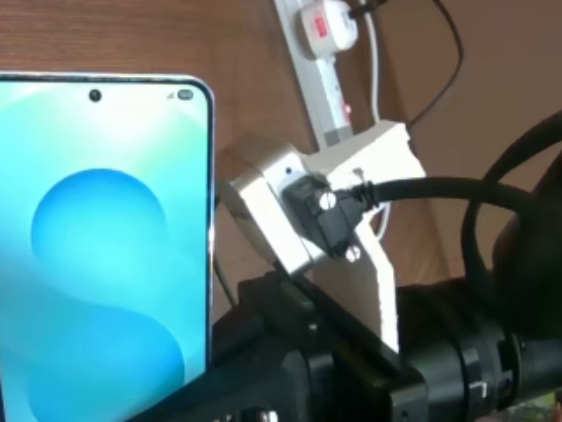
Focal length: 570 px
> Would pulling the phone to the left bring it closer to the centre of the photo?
no
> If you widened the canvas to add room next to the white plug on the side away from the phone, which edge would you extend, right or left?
right
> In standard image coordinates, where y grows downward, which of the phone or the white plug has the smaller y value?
the white plug
